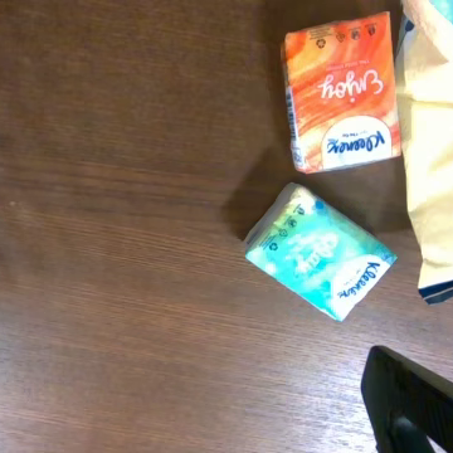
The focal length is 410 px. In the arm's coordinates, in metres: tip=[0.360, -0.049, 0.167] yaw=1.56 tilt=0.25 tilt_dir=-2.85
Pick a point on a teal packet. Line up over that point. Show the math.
Teal packet: at (308, 247)
Spot straight below the gripper: (186, 221)
Gap right in the image ≈ 0.072 m
Gap up in the image ≈ -0.008 m
Image right, in the arm's axes = (cos(yaw), sin(yaw)) = (cos(1.56), sin(1.56)) = (0.011, 1.000)
Image up, in the arm's axes = (-sin(yaw), cos(yaw)) = (-1.000, 0.011)
Move = gap right · image right + gap up · image up = 0.072 · (0.011, 1.000) + (-0.008) · (-1.000, 0.011) = (0.009, 0.072) m
Goal = tip + move = (0.360, -0.049) + (0.009, 0.072) = (0.369, 0.023) m
Distance to move = √(0.009² + 0.072²) = 0.073 m
Lined up before moving (within 0.02 m)? 0.073 ≥ 0.02, so no
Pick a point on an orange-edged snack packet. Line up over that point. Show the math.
Orange-edged snack packet: at (336, 54)
Spot straight below the gripper: (186, 221)
Gap right in the image ≈ 0.077 m
Gap up in the image ≈ 0.097 m
Image right, in the arm's axes = (cos(yaw), sin(yaw)) = (cos(1.56), sin(1.56)) = (0.011, 1.000)
Image up, in the arm's axes = (-sin(yaw), cos(yaw)) = (-1.000, 0.011)
Move = gap right · image right + gap up · image up = 0.077 · (0.011, 1.000) + 0.097 · (-1.000, 0.011) = (-0.096, 0.078) m
Goal = tip + move = (0.360, -0.049) + (-0.096, 0.078) = (0.264, 0.029) m
Distance to move = √((-0.096)² + 0.078²) = 0.124 m
Lined up before moving (within 0.02 m)? 0.124 ≥ 0.02, so no
